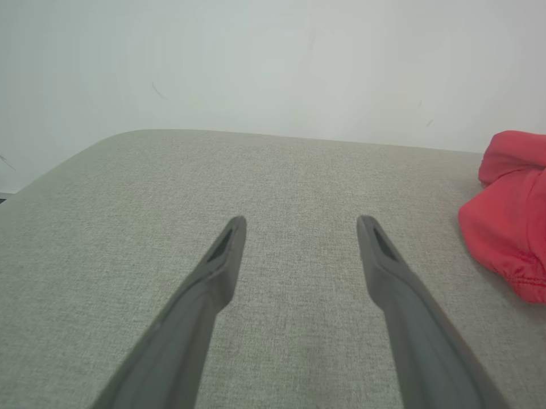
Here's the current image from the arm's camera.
Input: What distance is there between the surface at (266,55) and the surface at (528,308) in inches?
Output: 22.1 inches
Input: If I'm looking through this camera, how far away is the surface at (110,250) in inches?
Output: 9.1 inches
Input: Could you work out the distance between the surface at (148,352) and the surface at (114,326) in inches?
Output: 6.0 inches
Input: Tell me the distance between the camera and the surface at (148,352). I need it in inches.
Output: 2.3 inches
Input: I'm trying to tell which is farther from the camera, the surface at (528,308) or the surface at (266,55).
Output: The surface at (266,55)
